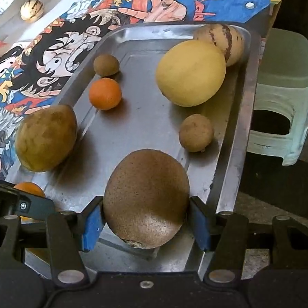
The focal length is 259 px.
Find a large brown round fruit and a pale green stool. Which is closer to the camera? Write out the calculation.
Large brown round fruit: at (146, 197), depth: about 11.8 cm
Pale green stool: at (280, 95), depth: about 60.5 cm
Compare the depths: 11.8 < 60.5
Answer: large brown round fruit
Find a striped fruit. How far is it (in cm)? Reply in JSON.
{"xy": [223, 42], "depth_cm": 21.4}
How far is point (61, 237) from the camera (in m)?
0.076
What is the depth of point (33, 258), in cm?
16.0
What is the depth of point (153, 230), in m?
0.117
